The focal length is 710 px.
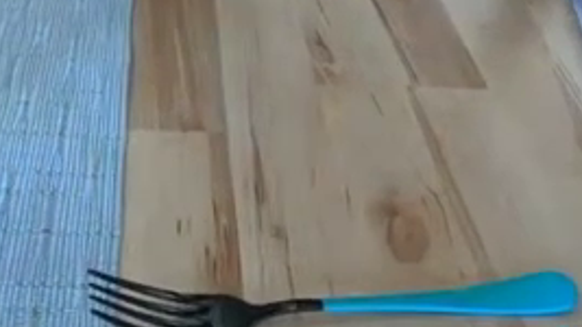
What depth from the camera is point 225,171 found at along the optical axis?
0.289 metres

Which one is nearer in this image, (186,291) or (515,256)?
(186,291)

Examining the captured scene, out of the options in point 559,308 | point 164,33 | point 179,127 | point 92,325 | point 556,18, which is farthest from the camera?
point 556,18

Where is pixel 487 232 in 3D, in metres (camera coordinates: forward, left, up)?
(0.286, -0.078, -0.028)

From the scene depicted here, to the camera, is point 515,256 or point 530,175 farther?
point 530,175

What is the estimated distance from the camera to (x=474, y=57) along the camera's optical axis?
1.279ft

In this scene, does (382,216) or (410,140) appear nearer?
(382,216)

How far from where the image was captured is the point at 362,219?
280 mm

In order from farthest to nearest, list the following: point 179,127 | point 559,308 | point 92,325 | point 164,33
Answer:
1. point 164,33
2. point 179,127
3. point 559,308
4. point 92,325

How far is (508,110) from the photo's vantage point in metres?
0.356

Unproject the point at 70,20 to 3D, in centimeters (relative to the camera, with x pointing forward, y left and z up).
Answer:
(35.7, 11.1, 7.1)

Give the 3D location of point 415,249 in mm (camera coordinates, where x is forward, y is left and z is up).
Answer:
(272, -47, -33)

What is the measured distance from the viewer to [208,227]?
263 mm

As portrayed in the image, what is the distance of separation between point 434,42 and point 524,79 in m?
0.051

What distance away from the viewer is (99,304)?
227mm

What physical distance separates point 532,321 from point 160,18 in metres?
0.233

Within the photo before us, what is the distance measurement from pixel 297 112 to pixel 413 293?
0.109m

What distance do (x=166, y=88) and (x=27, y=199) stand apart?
9.2 cm

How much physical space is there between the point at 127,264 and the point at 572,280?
0.541 ft

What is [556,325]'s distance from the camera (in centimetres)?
25.4

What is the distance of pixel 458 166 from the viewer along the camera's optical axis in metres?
0.316

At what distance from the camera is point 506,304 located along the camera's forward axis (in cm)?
25.4

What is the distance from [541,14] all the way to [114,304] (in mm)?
327
